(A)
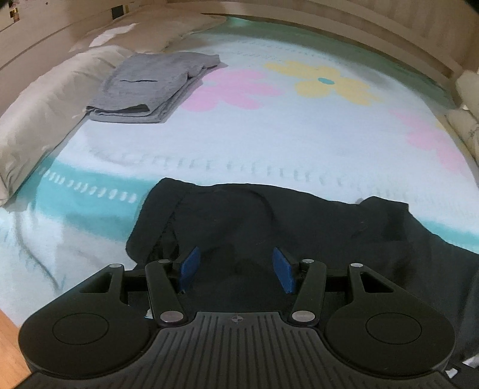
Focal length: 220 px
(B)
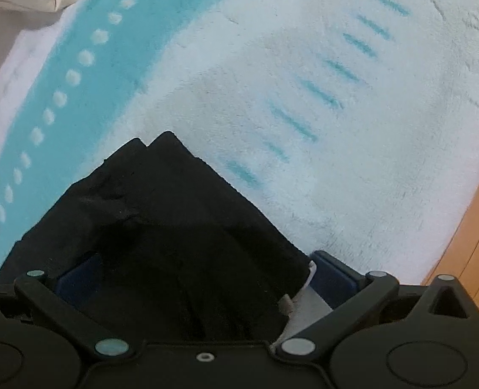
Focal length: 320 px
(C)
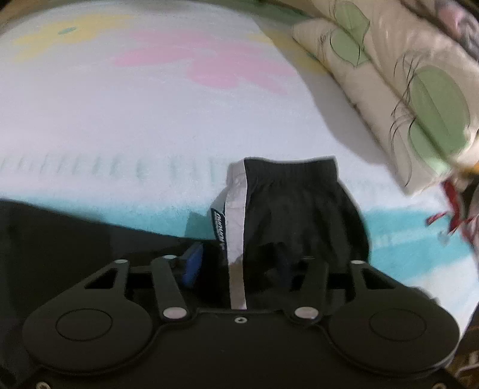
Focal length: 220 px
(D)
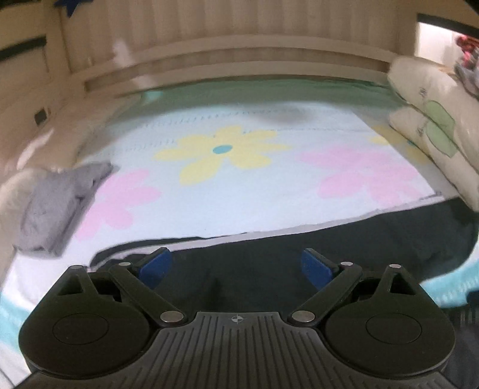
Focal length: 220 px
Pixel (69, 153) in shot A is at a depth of 0.32 m.
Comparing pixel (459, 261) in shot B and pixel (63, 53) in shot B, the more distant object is pixel (63, 53) in shot B.
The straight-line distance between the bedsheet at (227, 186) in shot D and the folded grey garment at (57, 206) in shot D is 0.40 m.
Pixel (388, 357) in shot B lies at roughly 0.05 m from the camera.
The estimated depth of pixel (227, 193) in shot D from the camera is 0.43 m.
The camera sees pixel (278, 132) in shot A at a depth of 0.38 m.
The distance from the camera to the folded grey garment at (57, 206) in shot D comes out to 0.39 m.
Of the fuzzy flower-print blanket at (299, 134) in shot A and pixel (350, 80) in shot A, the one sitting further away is pixel (350, 80) in shot A.
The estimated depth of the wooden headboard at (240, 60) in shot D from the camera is 0.92 m.
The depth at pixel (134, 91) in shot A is 0.39 m.
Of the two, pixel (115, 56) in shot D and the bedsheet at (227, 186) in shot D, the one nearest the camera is the bedsheet at (227, 186) in shot D.
